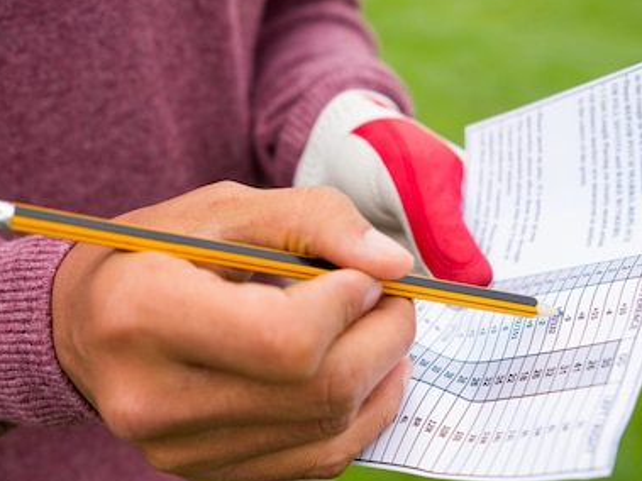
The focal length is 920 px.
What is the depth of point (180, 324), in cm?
24.2
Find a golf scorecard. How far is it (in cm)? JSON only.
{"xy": [571, 251], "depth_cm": 33.0}
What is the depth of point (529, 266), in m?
0.34
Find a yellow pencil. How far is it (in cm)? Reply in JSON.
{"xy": [212, 253], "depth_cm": 26.3}
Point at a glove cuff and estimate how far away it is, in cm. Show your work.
Pixel: (337, 129)
Edges: (293, 185), (375, 92)
Size in pixels = sqrt((375 - 293)^2 + (185 - 92)^2) = 124 px
Physical size: about 5.3 cm
Depth = focal length * physical size / size in pixels = 920 * 5.3 / 124 = 39.3 cm
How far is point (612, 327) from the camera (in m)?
0.29
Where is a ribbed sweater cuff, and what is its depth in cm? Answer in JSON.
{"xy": [2, 332], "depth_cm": 28.6}
